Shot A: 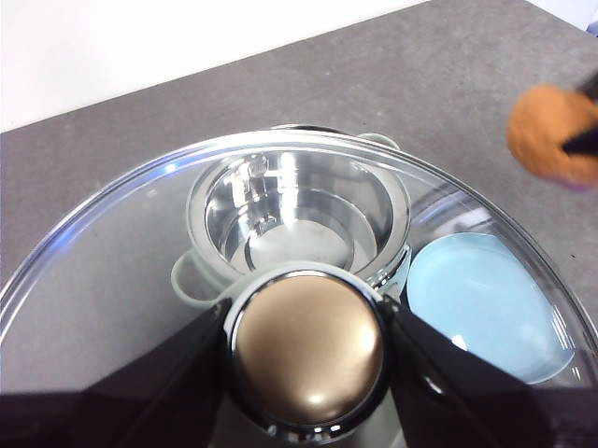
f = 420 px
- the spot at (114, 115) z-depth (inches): 29.8
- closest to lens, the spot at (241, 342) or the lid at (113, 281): spot at (241, 342)
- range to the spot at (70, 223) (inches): 6.2
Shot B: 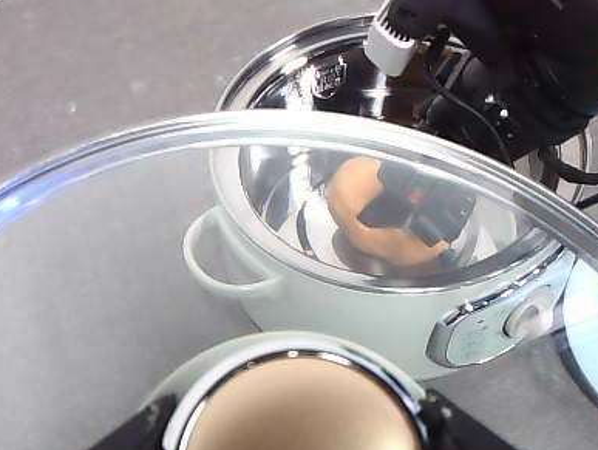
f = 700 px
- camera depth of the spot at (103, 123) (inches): 26.6
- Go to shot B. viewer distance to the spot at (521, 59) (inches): 13.2
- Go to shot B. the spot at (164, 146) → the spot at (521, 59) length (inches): 8.6
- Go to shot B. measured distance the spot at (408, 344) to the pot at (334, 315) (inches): 2.0
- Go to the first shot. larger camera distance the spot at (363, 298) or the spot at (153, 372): spot at (363, 298)
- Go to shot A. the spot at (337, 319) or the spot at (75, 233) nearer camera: spot at (337, 319)
